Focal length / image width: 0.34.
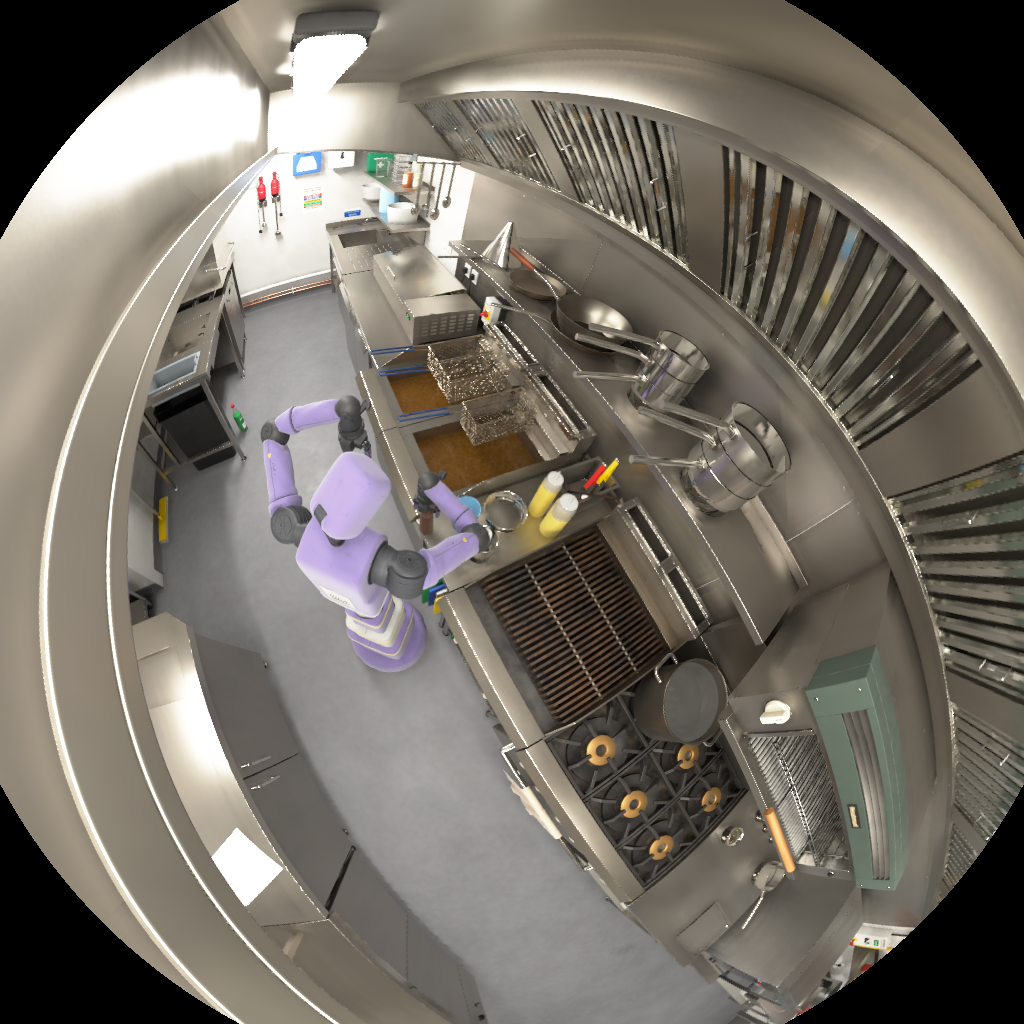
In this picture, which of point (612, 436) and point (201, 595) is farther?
point (201, 595)

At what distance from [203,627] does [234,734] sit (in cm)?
113.2

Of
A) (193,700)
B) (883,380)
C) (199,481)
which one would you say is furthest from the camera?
(199,481)

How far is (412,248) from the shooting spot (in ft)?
6.67

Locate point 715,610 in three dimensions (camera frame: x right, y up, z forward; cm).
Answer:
(80.4, -38.9, 118.4)

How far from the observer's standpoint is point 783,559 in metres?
0.86

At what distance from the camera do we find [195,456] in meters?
1.77

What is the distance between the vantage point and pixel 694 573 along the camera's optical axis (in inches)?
48.78

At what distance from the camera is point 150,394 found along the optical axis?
120.6cm

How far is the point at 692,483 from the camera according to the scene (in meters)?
0.82

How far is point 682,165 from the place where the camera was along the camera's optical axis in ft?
1.22

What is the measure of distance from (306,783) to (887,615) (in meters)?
2.27

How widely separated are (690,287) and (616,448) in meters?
0.77

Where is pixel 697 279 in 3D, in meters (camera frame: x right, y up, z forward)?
(0.478, 0.600, 0.673)

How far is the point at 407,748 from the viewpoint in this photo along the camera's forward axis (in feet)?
5.18

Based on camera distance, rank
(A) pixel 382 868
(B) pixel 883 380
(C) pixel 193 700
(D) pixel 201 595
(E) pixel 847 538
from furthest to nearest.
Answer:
(D) pixel 201 595
(A) pixel 382 868
(C) pixel 193 700
(E) pixel 847 538
(B) pixel 883 380

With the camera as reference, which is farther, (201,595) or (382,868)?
(201,595)

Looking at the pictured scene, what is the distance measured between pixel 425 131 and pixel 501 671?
257.1cm

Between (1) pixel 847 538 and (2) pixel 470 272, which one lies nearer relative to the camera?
(1) pixel 847 538

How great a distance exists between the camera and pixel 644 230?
0.71m

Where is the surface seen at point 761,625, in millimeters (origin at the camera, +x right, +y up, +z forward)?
(659, -300, 726)

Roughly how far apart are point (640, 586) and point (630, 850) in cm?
111.9

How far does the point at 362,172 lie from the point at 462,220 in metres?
2.15
